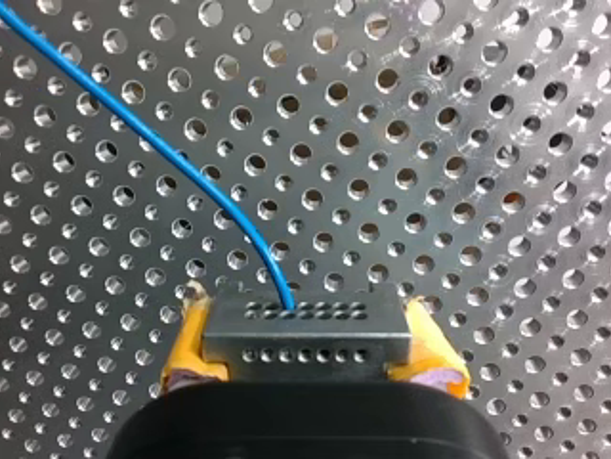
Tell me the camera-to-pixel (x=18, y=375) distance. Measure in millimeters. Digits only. 285
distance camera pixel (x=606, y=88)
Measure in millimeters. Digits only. 220
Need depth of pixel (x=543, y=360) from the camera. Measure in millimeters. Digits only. 262
